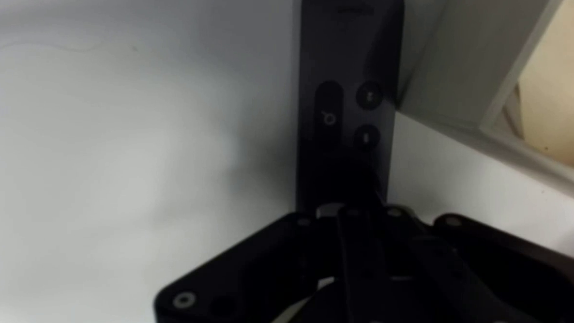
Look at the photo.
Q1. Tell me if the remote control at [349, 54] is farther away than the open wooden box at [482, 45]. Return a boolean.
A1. True

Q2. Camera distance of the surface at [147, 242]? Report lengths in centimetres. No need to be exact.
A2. It's about 17 centimetres away.

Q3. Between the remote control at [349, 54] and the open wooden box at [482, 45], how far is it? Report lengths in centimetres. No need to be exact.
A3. ~5 centimetres

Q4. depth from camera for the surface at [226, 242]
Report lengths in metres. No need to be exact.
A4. Roughly 0.18 metres.

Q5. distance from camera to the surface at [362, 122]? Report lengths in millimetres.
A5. Maybe 164 millimetres.

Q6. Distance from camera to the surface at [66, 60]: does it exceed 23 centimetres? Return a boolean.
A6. False

